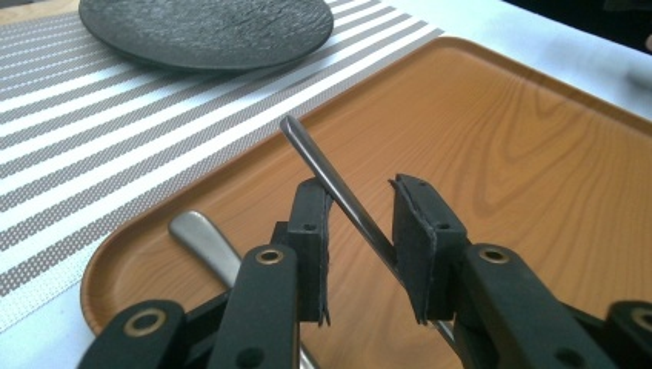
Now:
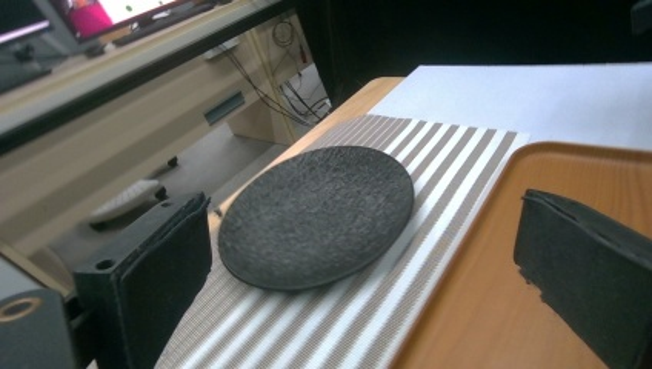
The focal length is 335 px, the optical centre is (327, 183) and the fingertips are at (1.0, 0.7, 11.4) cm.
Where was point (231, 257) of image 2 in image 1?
[92, 14]
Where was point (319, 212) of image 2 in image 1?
[228, 5]
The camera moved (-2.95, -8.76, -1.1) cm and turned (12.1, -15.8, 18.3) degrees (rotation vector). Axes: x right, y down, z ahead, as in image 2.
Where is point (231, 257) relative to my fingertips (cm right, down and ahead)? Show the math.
In image 1: (92, 14)
Lens distortion: small
Corrected for the turn = (92, 14) rotated by (-12.1, 15.8, -18.3) degrees = (195, 163)
Shift in y = 163 - 257 = -94 px
Pixels from centre = 163 - 183 = -20 px
Depth = (focal length * move down - pixels from centre * move ahead) / shift = (335 * (-8.76) - (-20) * (-1.1)) / (-94) = (-2934.6 - 22) / (-94) = -2956.6 / (-94) = 31.5 cm
Right of the camera = (x - centre x) * depth / focal length = (231 - 327) * 31.5 / 335 = -9.0 cm
Down from the camera = (y - centre y) * depth / focal length = (257 - 183) * 31.5 / 335 = 7.0 cm
Offset = (right, down, depth) - fingertips = (-9.0, 7.0, 31.5) - (1.0, 0.7, 11.4) = (-10.0, 6.3, 20.1) cm
Would closing now pinch that exact spot? no
